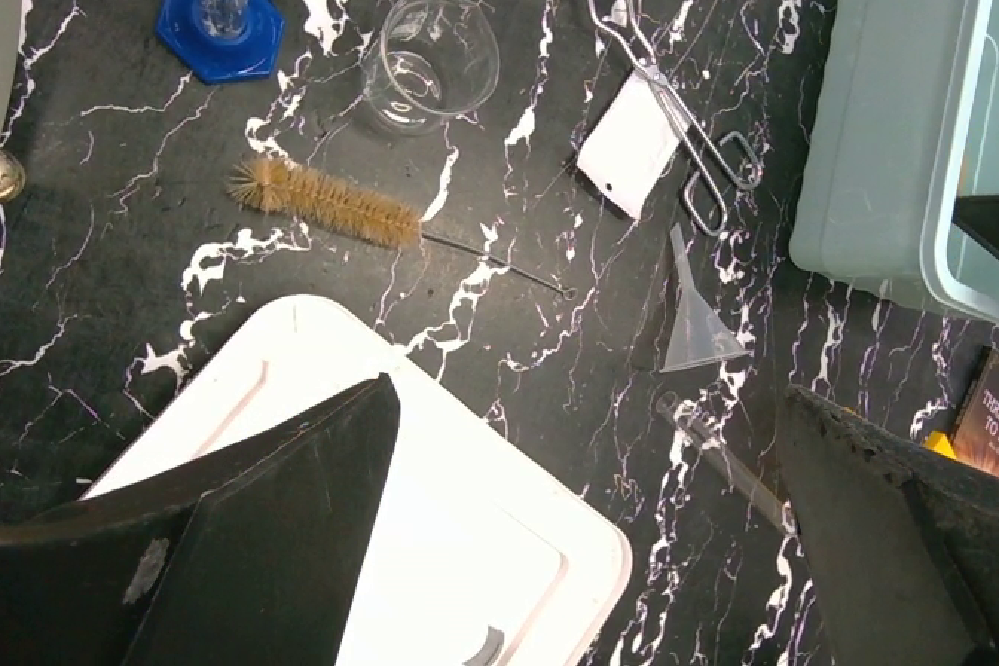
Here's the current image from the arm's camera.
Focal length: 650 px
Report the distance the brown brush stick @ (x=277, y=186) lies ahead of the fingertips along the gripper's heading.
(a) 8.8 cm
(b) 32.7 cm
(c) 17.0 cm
(c)
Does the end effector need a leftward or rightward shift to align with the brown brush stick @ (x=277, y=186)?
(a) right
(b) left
(b)
